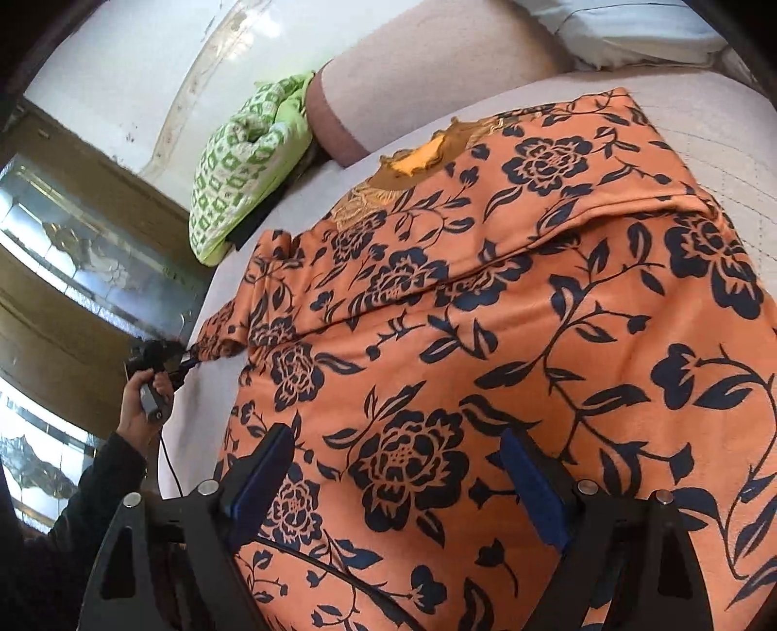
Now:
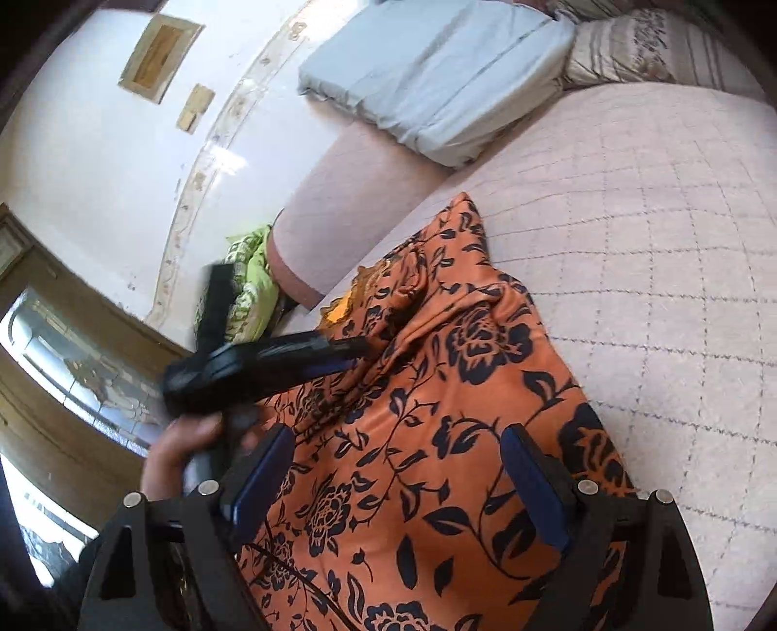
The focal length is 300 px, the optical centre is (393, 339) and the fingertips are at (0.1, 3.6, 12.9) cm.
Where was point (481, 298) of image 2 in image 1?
[701, 208]
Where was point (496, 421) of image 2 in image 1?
[771, 378]
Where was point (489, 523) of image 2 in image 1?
[740, 515]
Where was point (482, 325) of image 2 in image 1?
[727, 243]
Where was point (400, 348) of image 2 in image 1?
[576, 220]
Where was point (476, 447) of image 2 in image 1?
[745, 406]
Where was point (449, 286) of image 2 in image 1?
[651, 173]
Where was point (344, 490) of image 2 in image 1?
[445, 424]
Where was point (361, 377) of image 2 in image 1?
[492, 243]
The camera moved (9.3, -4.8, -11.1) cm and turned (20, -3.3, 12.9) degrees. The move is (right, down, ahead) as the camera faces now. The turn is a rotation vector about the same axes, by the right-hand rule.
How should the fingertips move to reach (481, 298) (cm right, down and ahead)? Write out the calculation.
Match in image 1: (701, 208)
Lens distortion: too large to triangulate
Depth ≈ 20.9 cm
Right of the camera ≈ 6.4 cm
Down from the camera ≈ -3.0 cm
From the fingertips = (right, down, depth) - fingertips = (6.4, -3.0, 20.9) - (0.1, 3.6, 12.9) = (6.3, -6.6, 8.0) cm
Between the fingers? no
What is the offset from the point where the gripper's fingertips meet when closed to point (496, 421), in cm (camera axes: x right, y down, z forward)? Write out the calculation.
Match in image 1: (771, 378)
Lens distortion: too large to triangulate
Depth ≈ 15.2 cm
Right of the camera ≈ 5.6 cm
Down from the camera ≈ 4.5 cm
From the fingertips = (right, down, depth) - fingertips = (5.6, 4.5, 15.2) - (0.1, 3.6, 12.9) = (5.5, 0.9, 2.3) cm
Between the fingers? no
